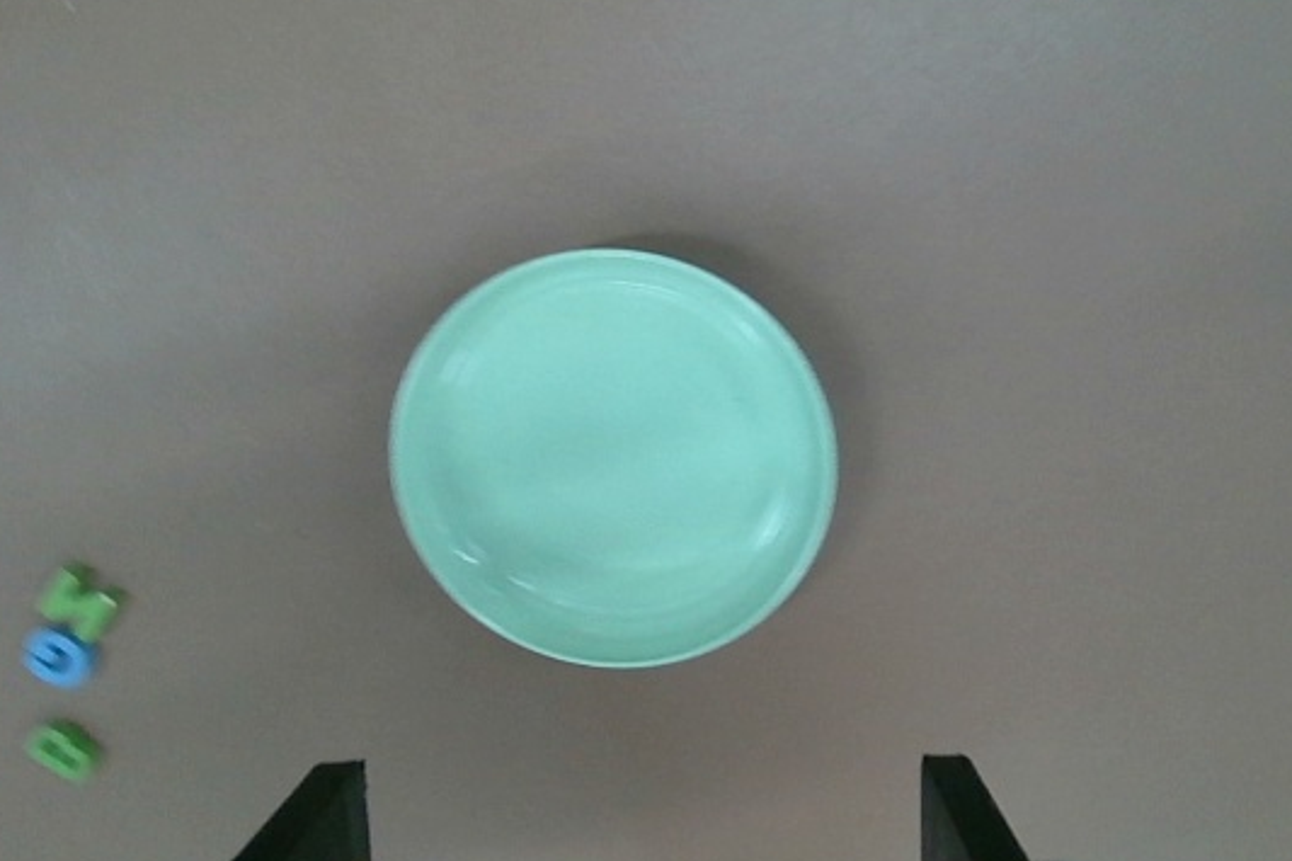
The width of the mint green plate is 0.199 meters.
